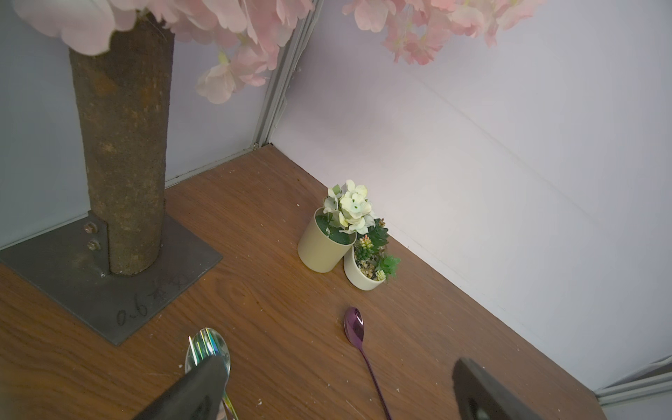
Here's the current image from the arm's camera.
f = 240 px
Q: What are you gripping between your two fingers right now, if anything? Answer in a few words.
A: Nothing
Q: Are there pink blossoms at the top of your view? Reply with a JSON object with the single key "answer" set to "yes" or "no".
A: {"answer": "yes"}
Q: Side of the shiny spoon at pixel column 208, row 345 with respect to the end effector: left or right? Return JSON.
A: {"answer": "left"}
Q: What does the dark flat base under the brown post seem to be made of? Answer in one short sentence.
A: It seems to be made of metal.
